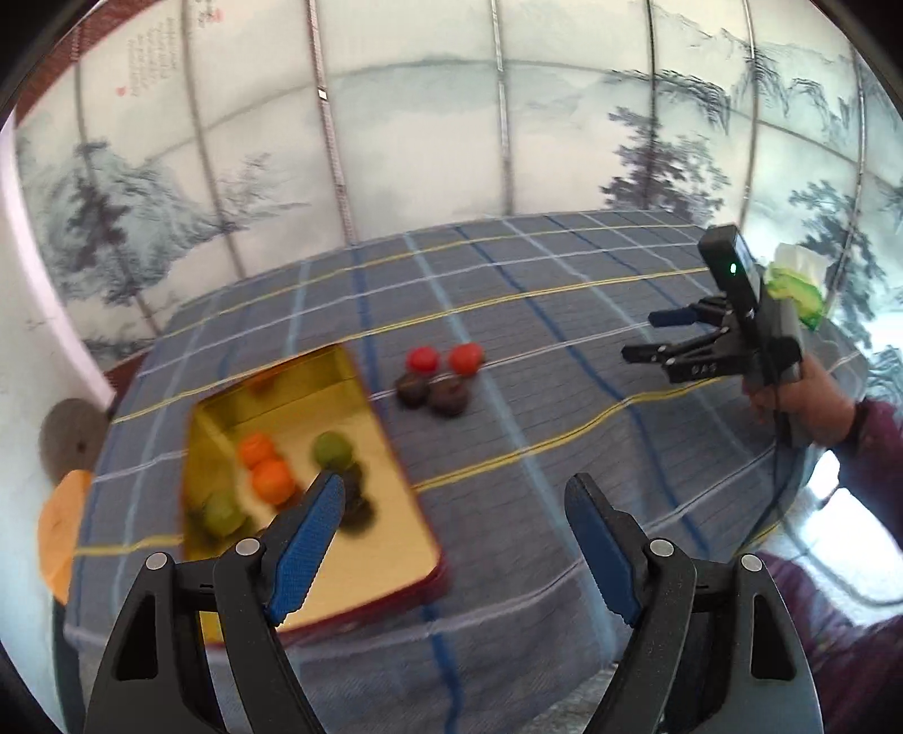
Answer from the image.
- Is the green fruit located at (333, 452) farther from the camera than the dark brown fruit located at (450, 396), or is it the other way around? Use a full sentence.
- Comparing how far the green fruit located at (333, 452) and the dark brown fruit located at (450, 396) are from the camera, the farther is the dark brown fruit.
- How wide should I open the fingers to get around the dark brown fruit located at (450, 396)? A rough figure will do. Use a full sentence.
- For the dark brown fruit located at (450, 396), the width is 4 cm.
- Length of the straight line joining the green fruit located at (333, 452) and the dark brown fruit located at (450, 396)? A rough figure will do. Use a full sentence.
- A string stretched from the green fruit located at (333, 452) to the dark brown fruit located at (450, 396) would measure 11 cm.
